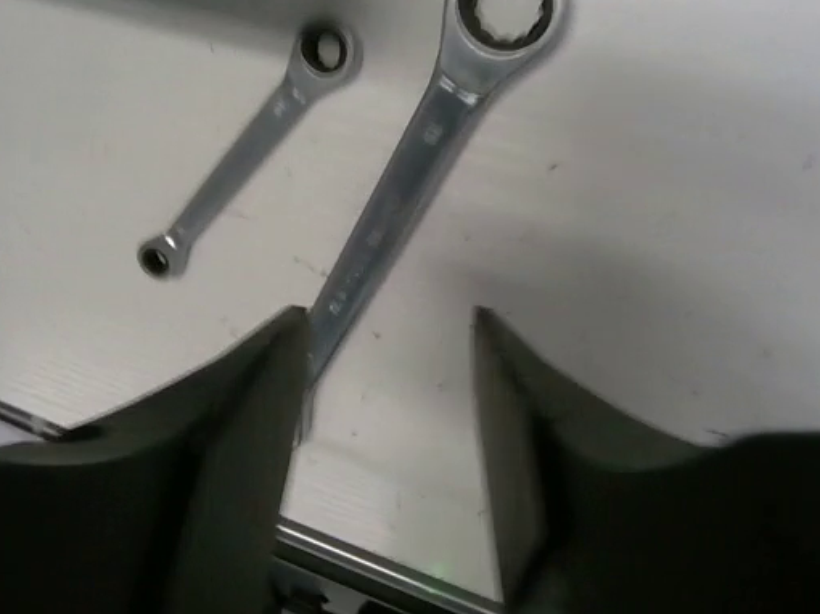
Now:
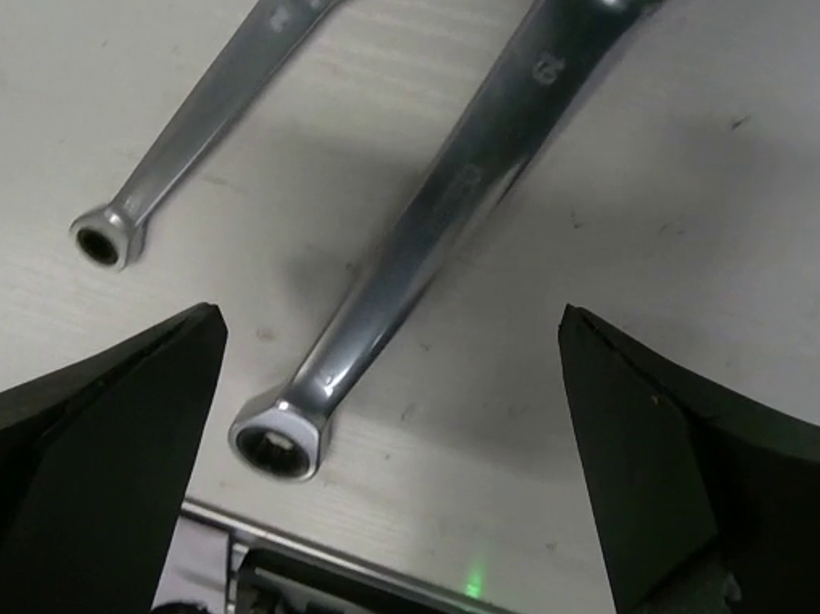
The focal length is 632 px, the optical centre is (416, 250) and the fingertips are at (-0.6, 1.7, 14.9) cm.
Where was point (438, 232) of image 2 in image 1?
[378, 246]
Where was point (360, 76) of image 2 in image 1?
[328, 144]
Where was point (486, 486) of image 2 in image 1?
[427, 455]
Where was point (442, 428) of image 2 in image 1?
[392, 405]
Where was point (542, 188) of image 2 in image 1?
[441, 211]
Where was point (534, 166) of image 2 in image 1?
[434, 197]
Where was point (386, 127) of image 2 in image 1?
[343, 176]
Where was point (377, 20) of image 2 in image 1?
[336, 109]
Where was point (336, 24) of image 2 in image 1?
[313, 113]
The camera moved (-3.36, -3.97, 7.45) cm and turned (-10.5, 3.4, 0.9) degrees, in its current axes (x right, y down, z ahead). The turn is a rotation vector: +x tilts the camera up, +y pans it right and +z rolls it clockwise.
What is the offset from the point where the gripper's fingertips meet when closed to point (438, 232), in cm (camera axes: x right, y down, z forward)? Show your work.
Match in image 1: (378, 246)
Lens distortion: small
With the camera's turn undone = (378, 246) rotated by (10.5, -3.4, -0.9) degrees = (338, 129)
Parallax in y = 129 − 232 = -103 px
Pixels from centre = 129 − 250 = -121 px
Depth = (focal length × move down − pixels from centre × move ahead) ÷ parallax = (632 × (-3.97) − (-121) × 7.45) ÷ (-103) = (-2509.04 − (-901.45)) ÷ (-103) = -1607.59 ÷ (-103) = 15.6 cm
Right of the camera = (x − centre x) × depth ÷ focal length = (438 − 416) × 15.6 ÷ 632 = 0.5 cm
Down from the camera = (y − centre y) × depth ÷ focal length = (232 − 250) × 15.6 ÷ 632 = -0.4 cm
Offset = (right, down, depth) − fingertips = (0.5, -0.4, 15.6) − (-0.6, 1.7, 14.9) = (1.1, -2.1, 0.7) cm
Would closing now pinch that exact spot? no
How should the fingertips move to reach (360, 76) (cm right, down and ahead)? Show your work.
Match in image 1: (328, 144)
Lens distortion: small
With the camera's turn undone = (328, 144) rotated by (10.5, -3.4, -0.9) degrees = (281, 20)
Parallax in x = 281 − 360 = -79 px
Pixels from centre = 281 − 416 = -135 px
Depth = (focal length × move right − pixels from centre × move ahead) ÷ parallax = (632 × (-3.36) − (-135) × 7.45) ÷ (-79) = (-2123.52 − (-1005.75)) ÷ (-79) = -1117.77 ÷ (-79) = 14.1 cm
Right of the camera = (x − centre x) × depth ÷ focal length = (360 − 416) × 14.1 ÷ 632 = -1.2 cm
Down from the camera = (y − centre y) × depth ÷ focal length = (76 − 250) × 14.1 ÷ 632 = -3.9 cm
Offset = (right, down, depth) − fingertips = (-1.2, -3.9, 14.1) − (-0.6, 1.7, 14.9) = (-0.6, -5.6, -0.8) cm
Would closing now pinch that exact spot? no
